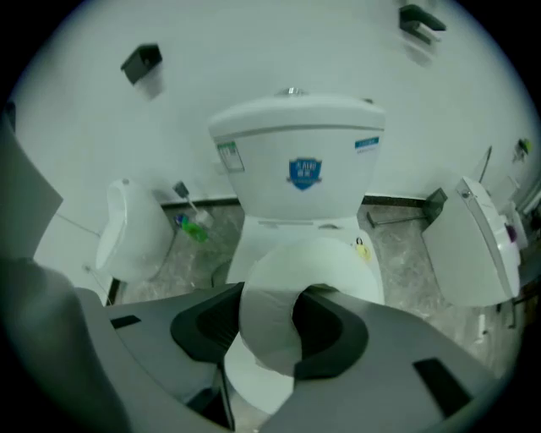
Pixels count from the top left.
1. What's the camera depth reading for point column 160, row 287? (in inches) Answer in a sentence.
The camera's distance to point column 160, row 287 comes out to 24.2 in.
2. Judging from the image, how far is point column 379, row 141 from point column 193, row 145? (in inches) Answer in a sentence.
The straight-line distance between point column 379, row 141 and point column 193, row 145 is 33.5 in.
3. Tell me if point column 339, row 180 is farther away than point column 186, row 111.
nope
4. Can you tell how far point column 194, row 158 is from the camera? (in inches) Answer in a sentence.
Point column 194, row 158 has a depth from the camera of 27.4 in.
5. Please report the distance between the lens and point column 193, row 145. (in inches) Answer in a sentence.
In camera coordinates, point column 193, row 145 has a depth of 24.7 in.
